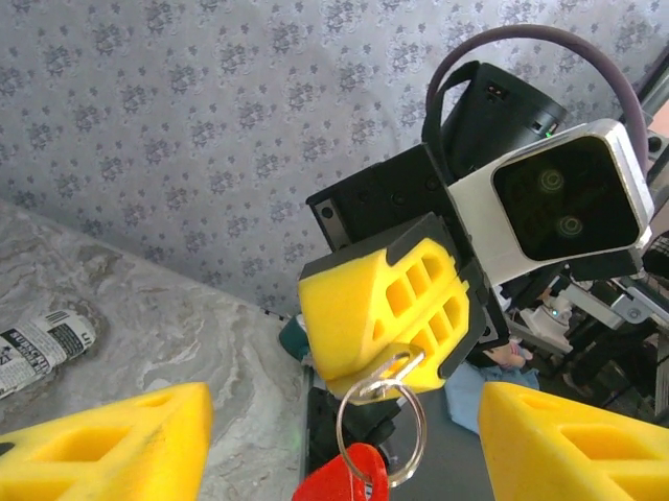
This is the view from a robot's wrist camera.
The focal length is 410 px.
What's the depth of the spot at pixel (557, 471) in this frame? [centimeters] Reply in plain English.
The camera is 6.1 cm from the spot at pixel (557, 471).
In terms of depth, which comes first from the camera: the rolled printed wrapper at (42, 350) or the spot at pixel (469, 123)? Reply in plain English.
The spot at pixel (469, 123) is closer.
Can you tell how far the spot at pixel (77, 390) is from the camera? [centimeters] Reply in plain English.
The spot at pixel (77, 390) sits about 46.1 cm away.
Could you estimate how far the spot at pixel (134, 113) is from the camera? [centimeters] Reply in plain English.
Depth: 65.6 cm.
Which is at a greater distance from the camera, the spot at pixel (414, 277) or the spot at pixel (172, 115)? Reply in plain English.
The spot at pixel (172, 115), it's more distant.
